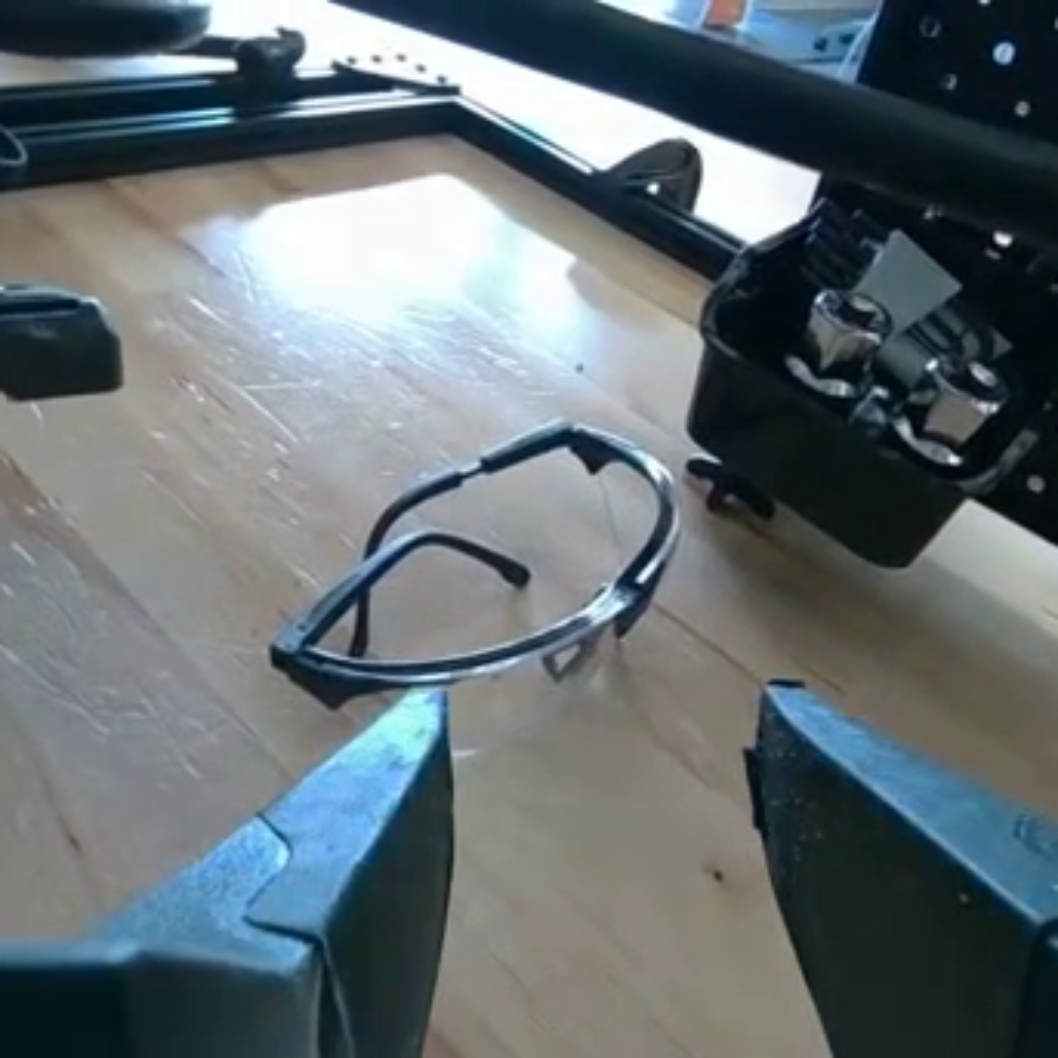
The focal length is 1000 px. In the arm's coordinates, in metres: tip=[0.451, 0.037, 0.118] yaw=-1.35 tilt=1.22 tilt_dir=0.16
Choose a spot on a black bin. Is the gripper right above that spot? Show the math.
Black bin: pixel (871, 405)
Spot straight below the gripper: below the picture
Offset right in the picture ≈ 0.098 m
Offset up in the picture ≈ 0.168 m
Picture right, in the arm's axes = (cos(yaw), sin(yaw)) = (cos(-1.35), sin(-1.35)) = (0.219, -0.976)
Picture up, in the arm's axes = (-sin(yaw), cos(yaw)) = (0.976, 0.219)
Move = offset right × picture right + offset up × picture up = 0.098 × (0.219, -0.976) + 0.168 × (0.976, 0.219) = (0.185, -0.059) m
New position = tip + move = (0.451, 0.037) + (0.185, -0.059) = (0.636, -0.022) m
Distance to move = √(0.185² + (-0.059)²) = 0.194 m
Lined up (within 0.02 m)? 0.194 ≥ 0.02, so no
